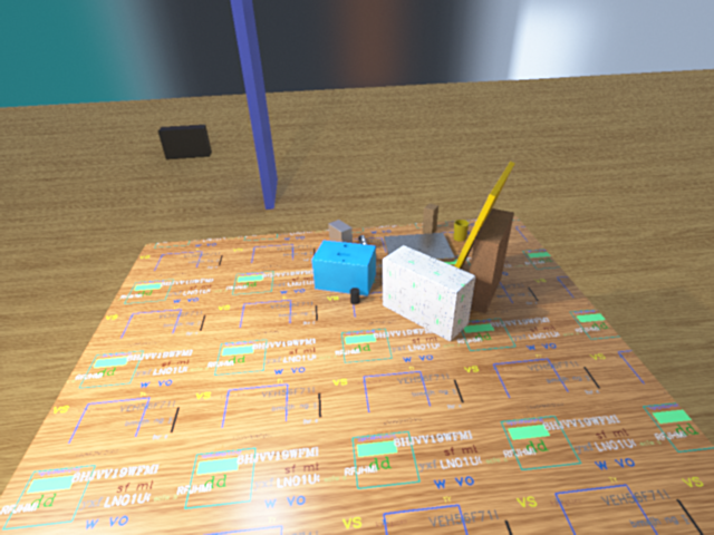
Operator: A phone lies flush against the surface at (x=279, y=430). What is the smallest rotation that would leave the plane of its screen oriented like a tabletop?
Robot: 0 deg
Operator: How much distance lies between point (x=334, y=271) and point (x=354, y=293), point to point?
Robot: 60mm
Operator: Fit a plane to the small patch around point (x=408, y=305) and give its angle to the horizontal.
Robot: 90 deg
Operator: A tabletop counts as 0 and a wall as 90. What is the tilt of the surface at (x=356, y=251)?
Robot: 0 deg
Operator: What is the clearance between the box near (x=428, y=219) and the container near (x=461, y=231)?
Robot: 44mm
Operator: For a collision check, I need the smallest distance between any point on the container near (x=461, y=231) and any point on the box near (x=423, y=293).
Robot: 228mm
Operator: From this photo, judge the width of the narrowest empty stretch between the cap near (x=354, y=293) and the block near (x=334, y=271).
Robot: 13mm
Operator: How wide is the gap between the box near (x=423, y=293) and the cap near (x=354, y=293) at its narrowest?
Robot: 44mm
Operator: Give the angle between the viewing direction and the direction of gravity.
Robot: 55 deg
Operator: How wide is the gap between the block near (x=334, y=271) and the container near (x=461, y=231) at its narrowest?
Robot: 224mm
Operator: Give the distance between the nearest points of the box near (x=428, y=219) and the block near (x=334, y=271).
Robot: 200mm
